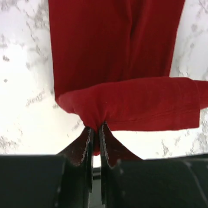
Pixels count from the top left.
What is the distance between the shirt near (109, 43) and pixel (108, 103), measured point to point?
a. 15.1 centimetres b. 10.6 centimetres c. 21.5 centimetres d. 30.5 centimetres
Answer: a. 15.1 centimetres
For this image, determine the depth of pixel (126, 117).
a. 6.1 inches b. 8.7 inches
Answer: a. 6.1 inches
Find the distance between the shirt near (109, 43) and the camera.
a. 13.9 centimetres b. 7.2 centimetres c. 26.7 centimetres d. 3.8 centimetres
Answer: c. 26.7 centimetres
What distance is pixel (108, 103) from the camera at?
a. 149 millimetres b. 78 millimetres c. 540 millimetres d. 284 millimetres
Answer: a. 149 millimetres
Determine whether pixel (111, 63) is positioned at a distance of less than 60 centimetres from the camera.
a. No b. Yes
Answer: b. Yes
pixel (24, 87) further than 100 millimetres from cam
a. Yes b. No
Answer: a. Yes
